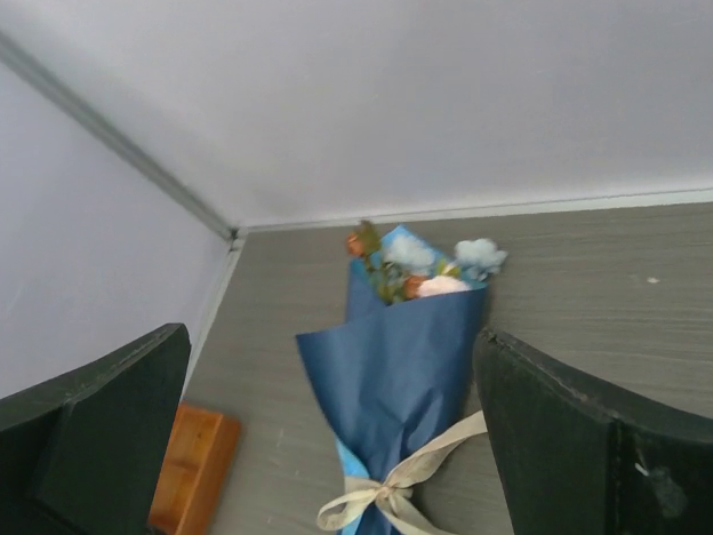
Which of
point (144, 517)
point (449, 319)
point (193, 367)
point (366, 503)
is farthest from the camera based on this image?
point (193, 367)

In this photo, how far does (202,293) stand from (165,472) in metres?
0.370

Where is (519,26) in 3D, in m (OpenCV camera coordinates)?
(0.161, -0.238, 0.496)

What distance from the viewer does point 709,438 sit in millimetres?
59

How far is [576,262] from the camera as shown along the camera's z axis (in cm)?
64.3

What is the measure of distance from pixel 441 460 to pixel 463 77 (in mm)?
437

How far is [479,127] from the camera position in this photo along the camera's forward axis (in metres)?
0.628

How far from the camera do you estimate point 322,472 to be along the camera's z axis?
2.180 feet

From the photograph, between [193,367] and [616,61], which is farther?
[193,367]

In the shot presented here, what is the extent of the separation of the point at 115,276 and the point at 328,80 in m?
0.521

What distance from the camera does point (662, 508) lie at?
0.212 ft

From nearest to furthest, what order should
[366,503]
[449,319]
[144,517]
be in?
[144,517] < [366,503] < [449,319]

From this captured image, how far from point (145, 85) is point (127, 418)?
2.415ft

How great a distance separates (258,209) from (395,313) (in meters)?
0.463

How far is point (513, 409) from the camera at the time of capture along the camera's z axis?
11.6 cm

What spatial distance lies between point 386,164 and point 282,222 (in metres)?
0.314

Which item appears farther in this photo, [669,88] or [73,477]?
[669,88]

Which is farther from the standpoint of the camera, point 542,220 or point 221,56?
point 542,220

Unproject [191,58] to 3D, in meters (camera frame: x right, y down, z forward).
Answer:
(-0.220, -0.278, 0.650)

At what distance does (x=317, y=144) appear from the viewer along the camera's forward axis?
2.427 ft

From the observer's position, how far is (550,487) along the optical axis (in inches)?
3.83

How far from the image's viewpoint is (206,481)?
0.708m

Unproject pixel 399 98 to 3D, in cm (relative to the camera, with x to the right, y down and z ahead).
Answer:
(5.3, -20.9, 61.8)
